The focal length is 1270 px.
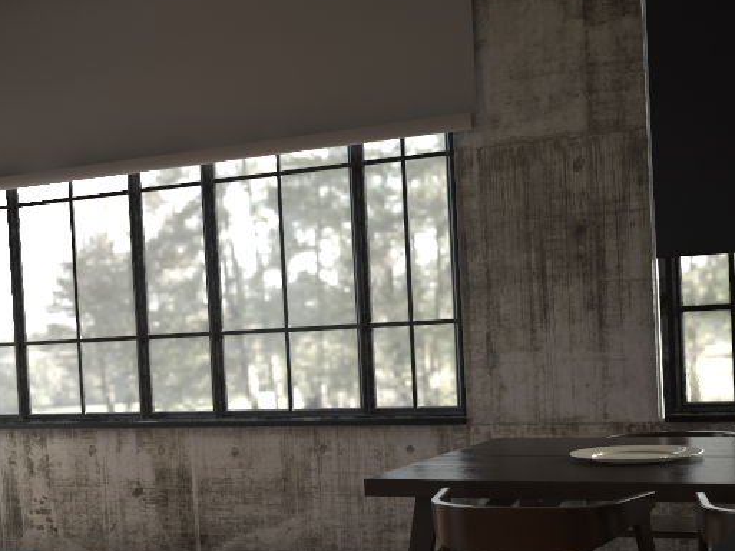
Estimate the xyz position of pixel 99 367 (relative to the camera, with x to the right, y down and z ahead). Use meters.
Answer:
(-1.94, 0.66, 9.06)

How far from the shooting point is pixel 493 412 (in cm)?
773

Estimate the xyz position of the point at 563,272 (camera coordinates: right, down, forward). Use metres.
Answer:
(1.14, -0.01, 7.57)

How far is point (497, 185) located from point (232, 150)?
1773 mm

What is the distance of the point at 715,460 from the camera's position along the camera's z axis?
16.8 ft

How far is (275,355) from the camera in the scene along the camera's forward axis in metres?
8.47

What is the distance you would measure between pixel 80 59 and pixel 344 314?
269 centimetres

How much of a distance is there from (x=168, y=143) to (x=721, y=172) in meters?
3.59

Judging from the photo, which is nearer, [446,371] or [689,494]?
[689,494]

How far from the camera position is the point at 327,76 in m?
8.18

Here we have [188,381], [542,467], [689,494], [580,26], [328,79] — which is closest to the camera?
[689,494]

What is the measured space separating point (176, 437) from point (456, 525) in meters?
4.70

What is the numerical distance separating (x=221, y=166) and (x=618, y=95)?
270 centimetres

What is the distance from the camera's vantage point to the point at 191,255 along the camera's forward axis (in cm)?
875

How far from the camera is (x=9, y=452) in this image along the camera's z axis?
928cm

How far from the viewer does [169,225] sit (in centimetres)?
882

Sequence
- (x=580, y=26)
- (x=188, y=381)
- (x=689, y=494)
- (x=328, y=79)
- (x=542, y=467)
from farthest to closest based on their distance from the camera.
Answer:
(x=188, y=381)
(x=328, y=79)
(x=580, y=26)
(x=542, y=467)
(x=689, y=494)

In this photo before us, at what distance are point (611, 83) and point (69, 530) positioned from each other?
16.0 ft

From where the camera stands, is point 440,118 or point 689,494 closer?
point 689,494

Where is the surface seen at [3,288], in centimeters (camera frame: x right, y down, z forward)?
(-275, 9, 943)

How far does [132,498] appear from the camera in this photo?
8.82 metres

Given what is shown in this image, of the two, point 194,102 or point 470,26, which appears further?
point 194,102

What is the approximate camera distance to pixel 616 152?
7.46m
